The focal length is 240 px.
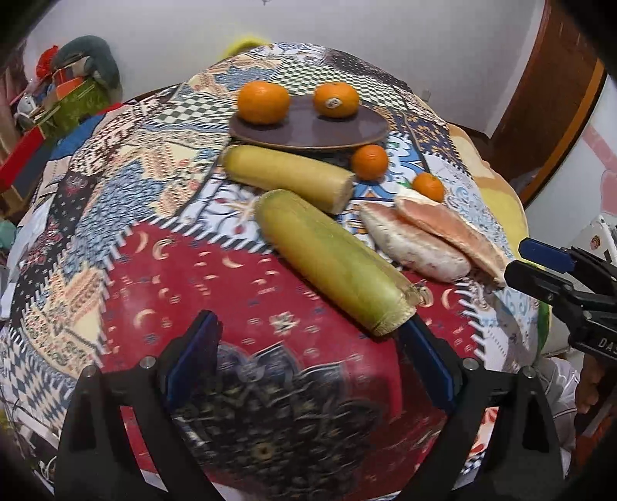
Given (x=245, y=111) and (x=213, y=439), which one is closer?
(x=213, y=439)

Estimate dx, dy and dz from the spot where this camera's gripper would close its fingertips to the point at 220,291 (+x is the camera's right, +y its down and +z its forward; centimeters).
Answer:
(-5.2, -0.9, 0.0)

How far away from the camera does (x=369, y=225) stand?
167 mm

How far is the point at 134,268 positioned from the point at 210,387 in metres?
0.093

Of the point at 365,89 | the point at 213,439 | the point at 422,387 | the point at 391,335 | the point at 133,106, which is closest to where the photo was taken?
the point at 213,439

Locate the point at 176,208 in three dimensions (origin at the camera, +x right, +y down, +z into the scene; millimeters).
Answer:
(-107, -32, 167)

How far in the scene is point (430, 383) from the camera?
0.071 metres

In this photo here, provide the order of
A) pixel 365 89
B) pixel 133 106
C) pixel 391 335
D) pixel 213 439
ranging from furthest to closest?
pixel 365 89
pixel 133 106
pixel 391 335
pixel 213 439

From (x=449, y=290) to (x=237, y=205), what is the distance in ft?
0.561

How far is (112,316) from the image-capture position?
0.108 m

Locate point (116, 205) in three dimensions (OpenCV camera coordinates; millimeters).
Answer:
(-172, -38, 157)

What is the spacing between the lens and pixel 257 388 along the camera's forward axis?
0.096 metres

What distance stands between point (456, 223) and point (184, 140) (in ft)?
0.918

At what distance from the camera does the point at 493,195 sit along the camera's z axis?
256 millimetres

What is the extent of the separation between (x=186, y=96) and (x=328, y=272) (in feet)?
1.428

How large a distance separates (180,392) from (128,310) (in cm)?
8.4

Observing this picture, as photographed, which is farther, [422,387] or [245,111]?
[245,111]

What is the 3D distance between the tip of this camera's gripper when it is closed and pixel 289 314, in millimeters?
12

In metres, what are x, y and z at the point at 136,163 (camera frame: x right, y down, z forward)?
(-0.179, -0.088, 0.186)

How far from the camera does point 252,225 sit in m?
0.170

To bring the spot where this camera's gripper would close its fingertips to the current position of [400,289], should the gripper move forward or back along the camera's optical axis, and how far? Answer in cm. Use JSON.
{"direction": "back", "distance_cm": 2.6}

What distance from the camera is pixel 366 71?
1.557 feet

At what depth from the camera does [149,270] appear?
5.07 inches

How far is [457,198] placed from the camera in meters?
0.213

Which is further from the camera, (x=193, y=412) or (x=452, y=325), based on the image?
(x=452, y=325)

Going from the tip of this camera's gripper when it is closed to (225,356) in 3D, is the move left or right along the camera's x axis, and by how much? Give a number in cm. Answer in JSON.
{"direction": "left", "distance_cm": 4.2}

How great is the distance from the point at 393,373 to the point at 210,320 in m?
0.095
